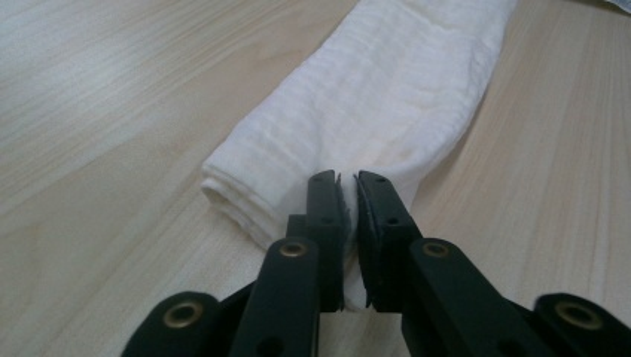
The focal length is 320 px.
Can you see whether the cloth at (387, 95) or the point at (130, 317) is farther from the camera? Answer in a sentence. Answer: Of the cloth at (387, 95) and the point at (130, 317), the more remote from the camera is the cloth at (387, 95).
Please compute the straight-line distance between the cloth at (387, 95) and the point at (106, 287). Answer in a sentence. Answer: The cloth at (387, 95) and the point at (106, 287) are 12.8 centimetres apart.
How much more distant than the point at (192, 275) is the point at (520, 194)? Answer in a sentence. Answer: Relative to the point at (192, 275), the point at (520, 194) is further back by 2.9 centimetres.
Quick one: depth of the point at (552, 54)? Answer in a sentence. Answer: The distance from the camera to the point at (552, 54) comes out to 19.0 centimetres.
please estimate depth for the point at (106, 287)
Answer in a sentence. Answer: The distance from the camera to the point at (106, 287) is 10.2 centimetres.
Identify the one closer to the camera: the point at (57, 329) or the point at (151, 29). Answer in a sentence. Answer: Of the point at (57, 329) and the point at (151, 29), nearest the camera position is the point at (57, 329).
